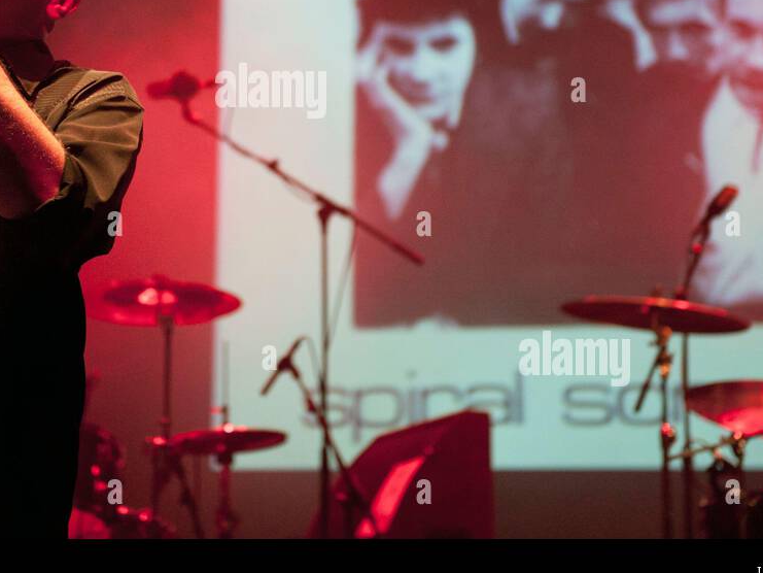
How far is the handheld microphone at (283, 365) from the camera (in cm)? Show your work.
Opposite edges: (300, 336), (266, 395)
Real size parallel to the image plane ≈ 21.0 cm
Size in pixels = √((300 - 266)² + (395 - 336)²) = 68 px
Focal length ≈ 1350 px
Depth = focal length × real size / size in pixels = 1350 × 21.0 / 68 = 416.9 cm
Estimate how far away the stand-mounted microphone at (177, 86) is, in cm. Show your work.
Opposite edges: (146, 91), (217, 83)
Real size parallel to the image plane ≈ 23.0 cm
Size in pixels = √((217 - 146)² + (91 - 83)²) = 71 px
Depth = focal length × real size / size in pixels = 1350 × 23.0 / 71 = 437.3 cm
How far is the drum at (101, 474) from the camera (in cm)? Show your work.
Opposite edges: (103, 428), (95, 514)
Real size parallel to the image plane ≈ 28.1 cm
Size in pixels = √((103 - 95)² + (514 - 428)²) = 86 px
Depth = focal length × real size / size in pixels = 1350 × 28.1 / 86 = 441.1 cm
